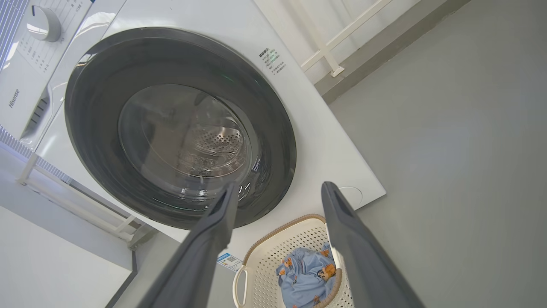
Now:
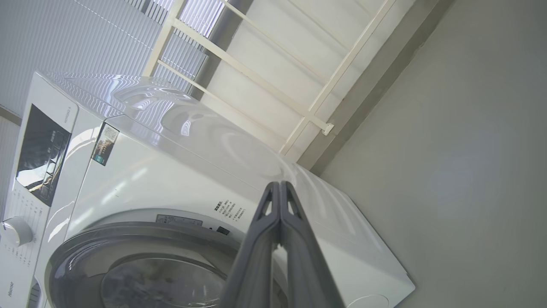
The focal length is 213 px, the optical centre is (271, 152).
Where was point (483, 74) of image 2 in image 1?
[488, 48]
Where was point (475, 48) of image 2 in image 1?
[489, 27]
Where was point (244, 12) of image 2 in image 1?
out of view
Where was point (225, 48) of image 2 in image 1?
out of view
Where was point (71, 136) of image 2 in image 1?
out of view
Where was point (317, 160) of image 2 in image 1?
hidden
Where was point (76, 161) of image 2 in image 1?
out of view
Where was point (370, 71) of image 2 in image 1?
[389, 28]
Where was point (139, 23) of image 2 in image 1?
out of view
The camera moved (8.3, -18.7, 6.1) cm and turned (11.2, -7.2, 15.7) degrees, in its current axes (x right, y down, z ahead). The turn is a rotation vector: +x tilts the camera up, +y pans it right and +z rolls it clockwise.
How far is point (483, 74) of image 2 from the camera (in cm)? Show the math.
Match in image 1: (488, 48)
Lens distortion: too large to triangulate
Depth by eye ≈ 58.5 cm
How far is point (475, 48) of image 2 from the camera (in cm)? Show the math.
Match in image 1: (489, 27)
Lens distortion: too large to triangulate
Depth by eye ≈ 65.9 cm
